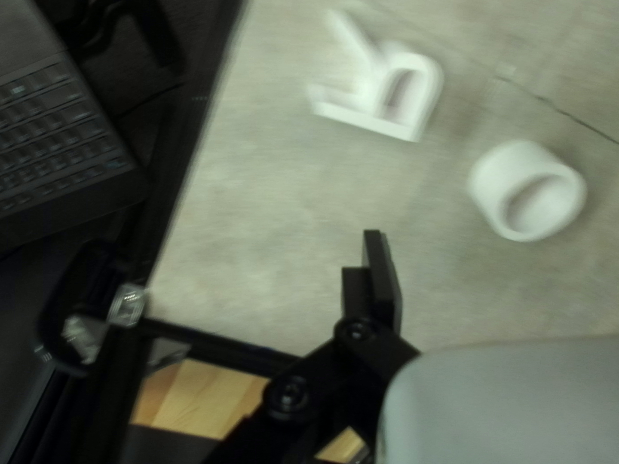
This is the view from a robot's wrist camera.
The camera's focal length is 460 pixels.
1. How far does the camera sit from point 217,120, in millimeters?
316
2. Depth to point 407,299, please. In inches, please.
16.5
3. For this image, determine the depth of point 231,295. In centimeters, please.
40.2
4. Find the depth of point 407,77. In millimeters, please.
274
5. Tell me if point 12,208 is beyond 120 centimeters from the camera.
No
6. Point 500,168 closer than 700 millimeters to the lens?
Yes
